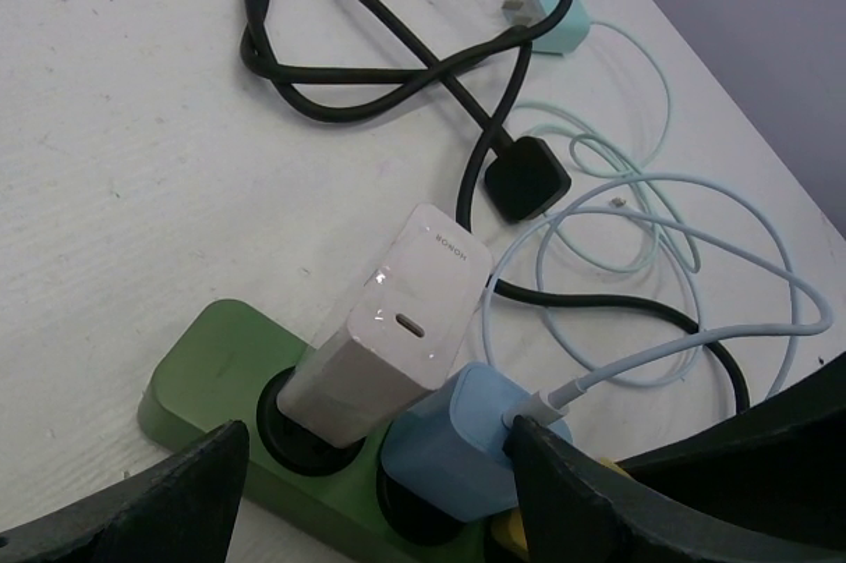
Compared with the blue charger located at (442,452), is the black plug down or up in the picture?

Up.

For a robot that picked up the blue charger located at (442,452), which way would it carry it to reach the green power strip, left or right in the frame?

Left.

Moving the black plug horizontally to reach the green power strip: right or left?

Left.

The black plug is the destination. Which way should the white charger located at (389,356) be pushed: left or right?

Right.

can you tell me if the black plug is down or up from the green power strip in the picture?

Up.

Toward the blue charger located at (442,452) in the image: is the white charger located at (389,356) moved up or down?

Down.

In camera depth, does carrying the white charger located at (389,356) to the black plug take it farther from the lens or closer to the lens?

Farther.

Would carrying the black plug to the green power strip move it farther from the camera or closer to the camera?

Closer.

